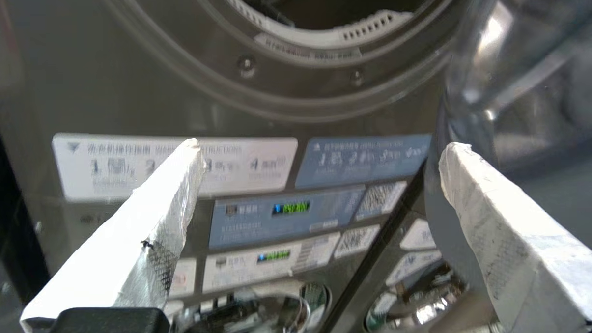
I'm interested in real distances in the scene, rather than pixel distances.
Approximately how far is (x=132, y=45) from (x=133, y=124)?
0.09 metres

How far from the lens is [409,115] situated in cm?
56.0

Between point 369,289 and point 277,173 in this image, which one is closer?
point 277,173

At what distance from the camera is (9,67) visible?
0.29 m

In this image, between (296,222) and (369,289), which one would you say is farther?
(369,289)

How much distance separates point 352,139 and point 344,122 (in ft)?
0.14

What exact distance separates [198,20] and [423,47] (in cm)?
32.9

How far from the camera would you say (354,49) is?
1.430ft

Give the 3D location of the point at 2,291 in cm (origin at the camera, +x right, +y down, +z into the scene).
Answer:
(-44.0, 18.8, 45.9)

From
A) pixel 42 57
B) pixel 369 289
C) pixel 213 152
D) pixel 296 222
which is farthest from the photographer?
pixel 369 289

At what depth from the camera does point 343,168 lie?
563 millimetres

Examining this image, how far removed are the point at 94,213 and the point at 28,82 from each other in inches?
7.15

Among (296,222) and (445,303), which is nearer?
(296,222)

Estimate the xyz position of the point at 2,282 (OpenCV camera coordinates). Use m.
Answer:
(-0.434, 0.171, 0.453)

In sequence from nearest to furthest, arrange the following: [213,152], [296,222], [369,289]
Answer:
1. [213,152]
2. [296,222]
3. [369,289]

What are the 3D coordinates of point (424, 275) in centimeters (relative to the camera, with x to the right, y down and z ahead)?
(41.6, 35.7, 102.1)

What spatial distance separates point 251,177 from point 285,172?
0.188 feet

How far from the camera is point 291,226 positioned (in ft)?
1.97

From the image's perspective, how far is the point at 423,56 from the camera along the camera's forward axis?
0.49 m

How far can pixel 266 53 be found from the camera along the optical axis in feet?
1.27

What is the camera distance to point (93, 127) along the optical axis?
347mm

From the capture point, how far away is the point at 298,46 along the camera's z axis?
0.40m

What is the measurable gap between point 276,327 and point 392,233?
409 mm
